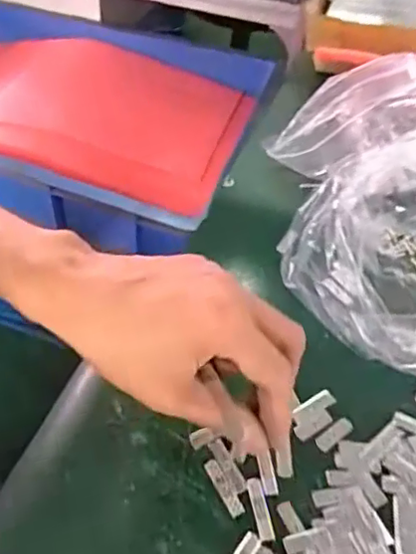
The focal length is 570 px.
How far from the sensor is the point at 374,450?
0.37 meters

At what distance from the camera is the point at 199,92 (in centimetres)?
87.7

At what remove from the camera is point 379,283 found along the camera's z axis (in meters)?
0.45

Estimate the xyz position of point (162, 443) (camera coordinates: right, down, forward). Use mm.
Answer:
(-29, 95, 364)

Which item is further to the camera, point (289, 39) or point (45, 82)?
point (45, 82)

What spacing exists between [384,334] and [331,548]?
13.1 centimetres

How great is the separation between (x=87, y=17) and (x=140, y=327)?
862 mm

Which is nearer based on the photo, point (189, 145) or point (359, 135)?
point (359, 135)

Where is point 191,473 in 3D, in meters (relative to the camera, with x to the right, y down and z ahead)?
(-0.011, 0.108, 0.354)

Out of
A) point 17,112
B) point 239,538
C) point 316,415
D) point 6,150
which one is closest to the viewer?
point 239,538

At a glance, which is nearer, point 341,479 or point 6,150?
point 341,479

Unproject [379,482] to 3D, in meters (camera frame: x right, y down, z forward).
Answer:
(0.093, 0.110, 0.358)

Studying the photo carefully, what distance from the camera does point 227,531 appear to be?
1.102 feet

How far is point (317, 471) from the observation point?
36.1 cm

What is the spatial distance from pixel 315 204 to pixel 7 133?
517mm

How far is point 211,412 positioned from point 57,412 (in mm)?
123

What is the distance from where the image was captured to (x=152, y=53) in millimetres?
971

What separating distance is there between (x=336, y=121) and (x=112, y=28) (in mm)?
635

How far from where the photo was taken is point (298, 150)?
50.9 cm

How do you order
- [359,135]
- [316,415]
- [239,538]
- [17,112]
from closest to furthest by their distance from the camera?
[239,538] → [316,415] → [359,135] → [17,112]

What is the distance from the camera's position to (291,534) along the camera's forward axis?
13.33 inches

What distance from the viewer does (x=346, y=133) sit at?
490 mm

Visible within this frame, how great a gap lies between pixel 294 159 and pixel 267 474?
0.883 feet
